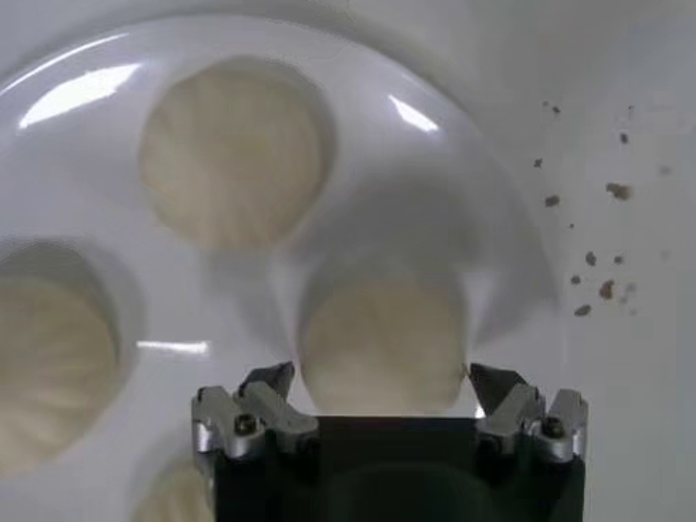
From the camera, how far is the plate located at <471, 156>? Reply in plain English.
The estimated depth of the plate located at <471, 156> from the camera is 224 millimeters.
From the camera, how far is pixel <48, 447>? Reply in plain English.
The estimated depth of pixel <48, 447> from the camera is 196 millimeters.
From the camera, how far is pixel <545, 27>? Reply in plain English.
The estimated depth of pixel <545, 27> from the camera is 244 millimeters.
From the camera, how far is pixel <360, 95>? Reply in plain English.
The estimated depth of pixel <360, 95> from the camera is 220 millimeters.
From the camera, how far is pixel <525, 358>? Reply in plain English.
The estimated depth of pixel <525, 358> from the camera is 240 millimeters.
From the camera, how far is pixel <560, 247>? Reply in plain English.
The estimated depth of pixel <560, 247> from the camera is 250 millimeters.
